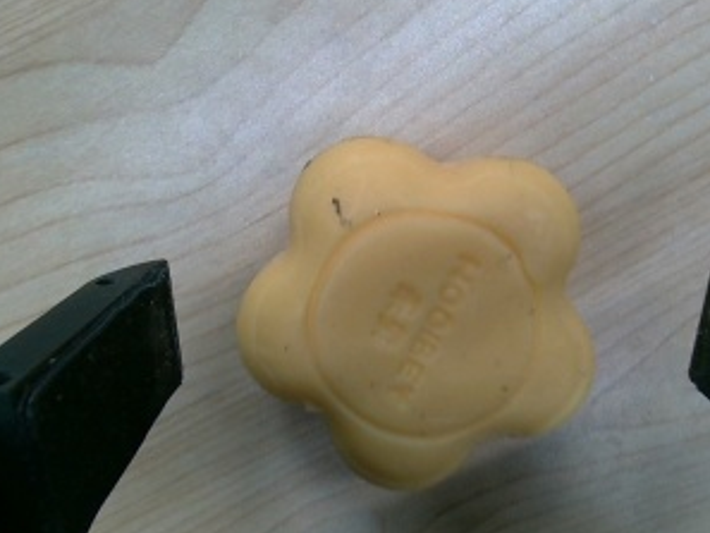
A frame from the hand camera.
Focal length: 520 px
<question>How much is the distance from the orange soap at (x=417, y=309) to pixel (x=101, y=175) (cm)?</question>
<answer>8.2cm.</answer>
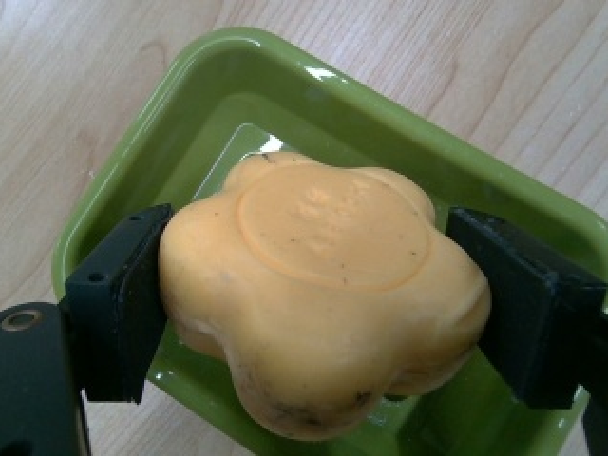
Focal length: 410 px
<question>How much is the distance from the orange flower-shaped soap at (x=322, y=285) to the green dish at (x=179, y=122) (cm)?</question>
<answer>7.1cm.</answer>
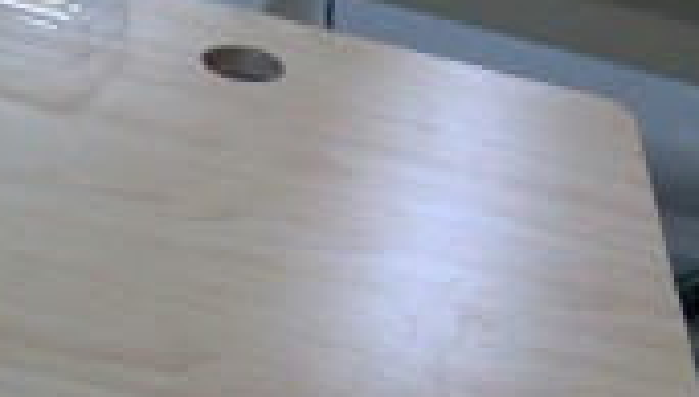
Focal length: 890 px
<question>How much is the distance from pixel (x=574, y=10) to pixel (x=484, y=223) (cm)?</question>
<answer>113.9cm.</answer>
